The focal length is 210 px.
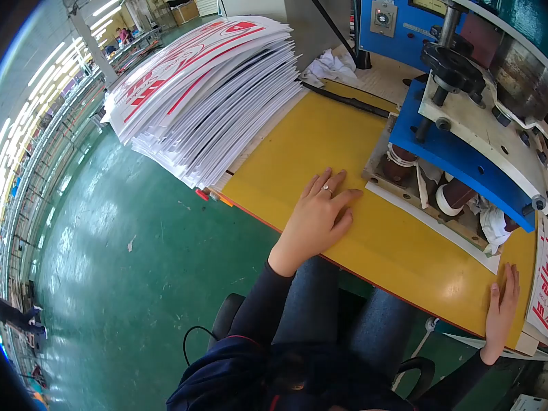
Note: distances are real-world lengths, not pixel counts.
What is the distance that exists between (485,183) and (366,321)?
1.388 feet

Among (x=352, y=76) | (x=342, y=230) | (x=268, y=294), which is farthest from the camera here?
(x=352, y=76)

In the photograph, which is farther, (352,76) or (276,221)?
(352,76)

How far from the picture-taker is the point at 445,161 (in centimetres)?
18.0

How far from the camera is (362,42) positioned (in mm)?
356

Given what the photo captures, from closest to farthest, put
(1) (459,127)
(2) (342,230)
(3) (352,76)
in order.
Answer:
(1) (459,127) < (2) (342,230) < (3) (352,76)

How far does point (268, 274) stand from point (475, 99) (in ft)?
1.28

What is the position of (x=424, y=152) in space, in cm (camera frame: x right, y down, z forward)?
(17.1, -6.3, 19.1)

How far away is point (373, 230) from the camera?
0.30 meters

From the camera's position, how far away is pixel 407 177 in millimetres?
270

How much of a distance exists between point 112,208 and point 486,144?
7.397 feet

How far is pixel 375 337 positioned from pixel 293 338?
8.01 inches

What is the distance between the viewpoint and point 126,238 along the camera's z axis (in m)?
1.37

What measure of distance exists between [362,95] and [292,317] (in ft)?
1.83

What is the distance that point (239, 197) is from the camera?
368mm

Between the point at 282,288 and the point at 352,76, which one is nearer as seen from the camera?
the point at 282,288

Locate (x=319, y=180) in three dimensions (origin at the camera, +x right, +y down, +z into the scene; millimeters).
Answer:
(74, -40, 332)

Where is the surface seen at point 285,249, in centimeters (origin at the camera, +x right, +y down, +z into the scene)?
(1.6, 6.2, 28.9)

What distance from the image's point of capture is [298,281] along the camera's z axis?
501 mm

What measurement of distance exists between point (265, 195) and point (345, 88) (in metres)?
0.34

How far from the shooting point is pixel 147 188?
60.32 inches

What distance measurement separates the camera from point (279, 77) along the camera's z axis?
0.36 metres
